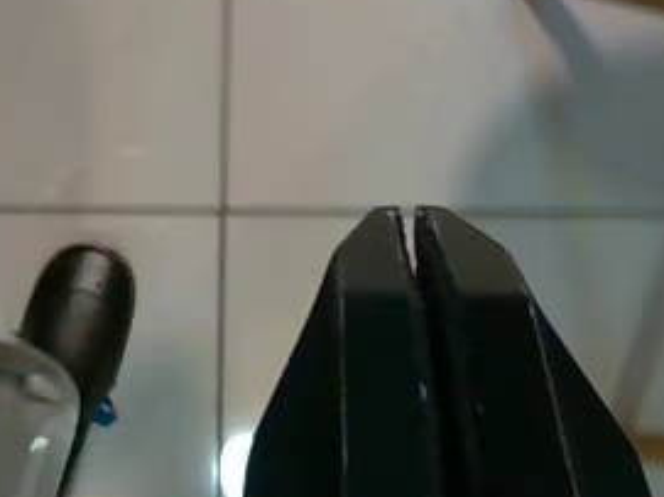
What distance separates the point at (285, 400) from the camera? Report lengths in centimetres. 8.1
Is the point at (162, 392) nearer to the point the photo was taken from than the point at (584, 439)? no
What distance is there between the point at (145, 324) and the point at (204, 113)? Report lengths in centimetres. 15.4
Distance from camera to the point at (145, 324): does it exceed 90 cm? no
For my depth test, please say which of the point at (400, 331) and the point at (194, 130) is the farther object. point at (194, 130)
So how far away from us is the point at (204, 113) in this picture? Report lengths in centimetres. 68.0
